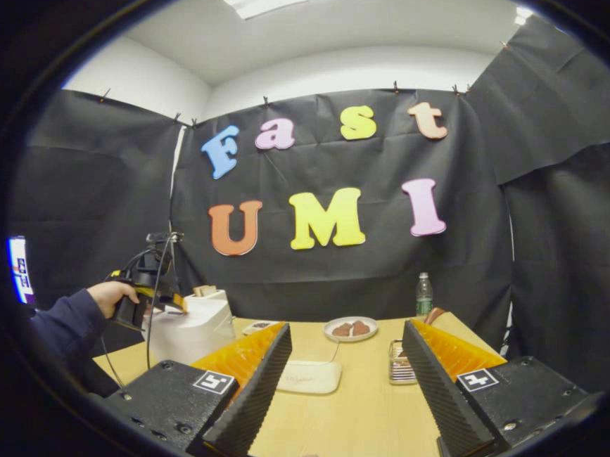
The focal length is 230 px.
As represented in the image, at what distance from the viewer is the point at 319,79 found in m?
1.301

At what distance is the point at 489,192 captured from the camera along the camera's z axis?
837 millimetres

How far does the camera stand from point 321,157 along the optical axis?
1.128m

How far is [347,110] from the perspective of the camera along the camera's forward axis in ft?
3.620

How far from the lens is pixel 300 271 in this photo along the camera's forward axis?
1.060 m

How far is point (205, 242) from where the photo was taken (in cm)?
116.6

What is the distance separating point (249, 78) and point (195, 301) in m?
2.062

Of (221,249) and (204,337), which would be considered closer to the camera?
(204,337)

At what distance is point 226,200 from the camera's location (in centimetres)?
119.3

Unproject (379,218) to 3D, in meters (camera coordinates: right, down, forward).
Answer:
(0.344, -0.055, 1.009)

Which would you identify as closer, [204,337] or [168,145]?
[204,337]

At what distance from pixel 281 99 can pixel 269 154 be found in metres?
0.462

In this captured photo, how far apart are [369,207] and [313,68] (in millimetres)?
1383

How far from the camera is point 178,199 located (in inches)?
48.42

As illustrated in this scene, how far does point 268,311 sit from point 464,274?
3.204ft

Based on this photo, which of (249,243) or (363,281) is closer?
(363,281)

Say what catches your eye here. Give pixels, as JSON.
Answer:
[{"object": "wooden bench", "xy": [349, 415]}]

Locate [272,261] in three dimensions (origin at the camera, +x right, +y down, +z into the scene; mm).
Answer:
(-162, 180, 1095)
